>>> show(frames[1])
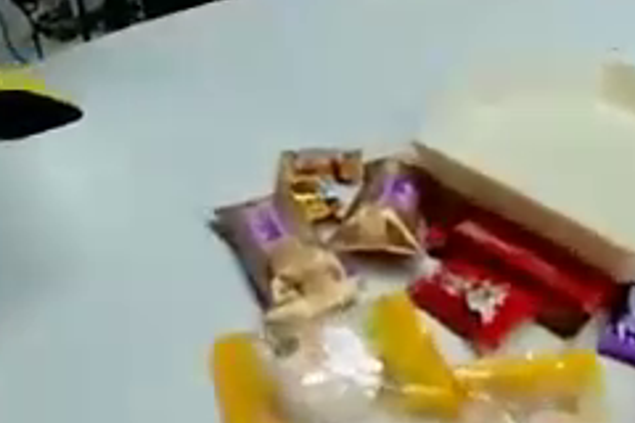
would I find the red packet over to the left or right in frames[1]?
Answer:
right
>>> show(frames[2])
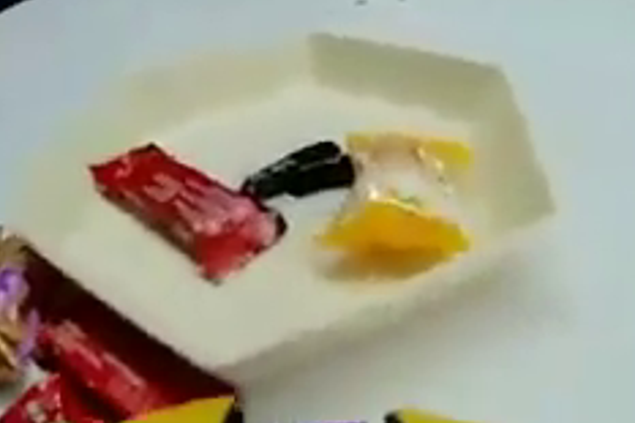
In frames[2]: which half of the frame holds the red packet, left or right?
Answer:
left
